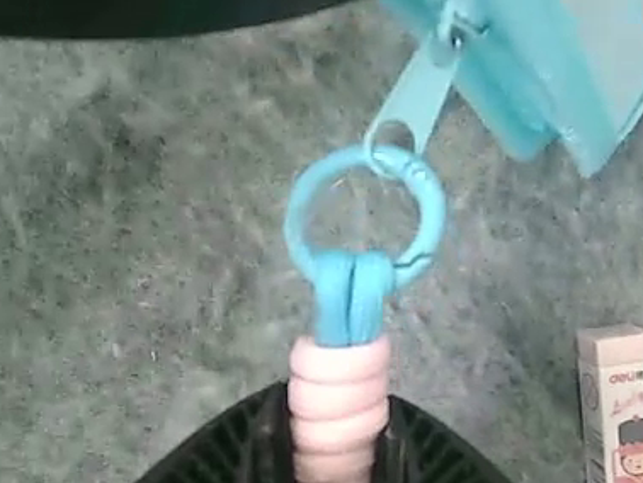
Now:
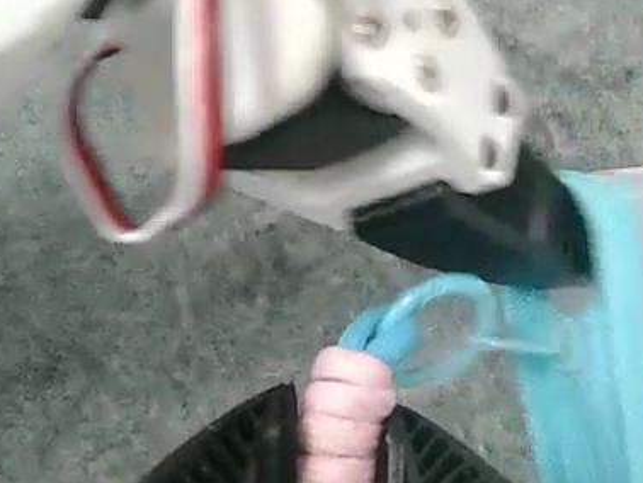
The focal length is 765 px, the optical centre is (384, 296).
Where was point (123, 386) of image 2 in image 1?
out of view
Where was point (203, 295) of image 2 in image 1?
[38, 200]
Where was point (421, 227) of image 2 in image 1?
moved
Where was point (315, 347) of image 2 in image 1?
[191, 238]
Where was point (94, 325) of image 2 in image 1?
out of view
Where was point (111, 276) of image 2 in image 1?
out of view
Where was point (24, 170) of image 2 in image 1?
out of view
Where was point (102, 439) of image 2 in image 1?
out of view
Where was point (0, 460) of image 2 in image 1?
out of view
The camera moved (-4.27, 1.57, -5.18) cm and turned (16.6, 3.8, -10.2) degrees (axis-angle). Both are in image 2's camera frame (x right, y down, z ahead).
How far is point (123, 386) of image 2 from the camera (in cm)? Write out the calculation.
Match in image 1: out of view, so can't triangulate
Depth by eye ≈ 23.3 cm
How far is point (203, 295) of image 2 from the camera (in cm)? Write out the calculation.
Match in image 1: (38, 200)
Lens distortion: small
Without the rotation = (38, 200) rotated by (-16.6, -3.8, 10.2) degrees = (-19, 356)
Shift in x = -19 − 203 = -222 px
Pixels from centre = -19 − 384 = -403 px
Depth = (focal length × move right − pixels from centre × move ahead) / shift = (765 × (-4.27) − (-403) × (-5.18)) / (-222) = (-3266.55 − 2087.54) / (-222) = -5354.09 / (-222) = 24.1 cm
